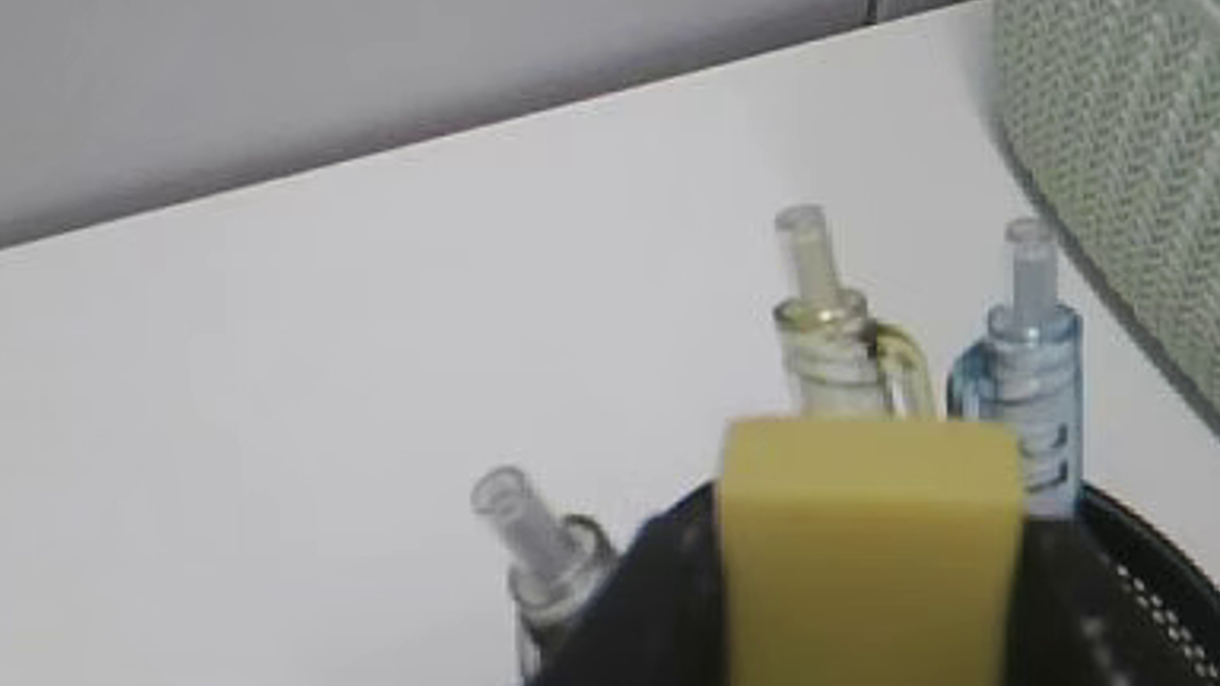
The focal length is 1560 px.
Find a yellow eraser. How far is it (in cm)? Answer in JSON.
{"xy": [872, 646], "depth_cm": 10.2}
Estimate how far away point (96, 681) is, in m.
0.253
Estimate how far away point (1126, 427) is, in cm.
31.9
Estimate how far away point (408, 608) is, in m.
0.269
